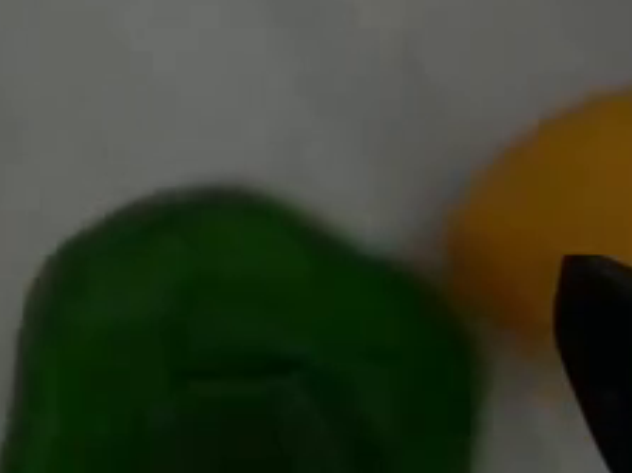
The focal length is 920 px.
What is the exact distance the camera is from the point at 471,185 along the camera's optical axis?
0.207 metres

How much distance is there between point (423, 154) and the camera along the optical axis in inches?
8.18

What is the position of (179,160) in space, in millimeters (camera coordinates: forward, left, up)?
(205, 31, 17)

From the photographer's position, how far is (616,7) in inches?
8.41

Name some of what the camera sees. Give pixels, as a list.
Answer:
- pepper (233, 446)

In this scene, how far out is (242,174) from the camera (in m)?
0.205

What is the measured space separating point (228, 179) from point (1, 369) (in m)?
0.065

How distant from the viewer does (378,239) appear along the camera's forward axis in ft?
0.672

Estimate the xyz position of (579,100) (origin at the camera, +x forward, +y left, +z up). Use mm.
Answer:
(210, -57, 30)

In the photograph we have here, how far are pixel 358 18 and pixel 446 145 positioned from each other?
35 millimetres

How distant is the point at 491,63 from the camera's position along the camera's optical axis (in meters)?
0.211

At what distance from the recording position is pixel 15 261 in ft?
0.658

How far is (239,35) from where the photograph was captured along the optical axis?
209 mm

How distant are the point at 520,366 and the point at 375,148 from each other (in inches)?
2.16
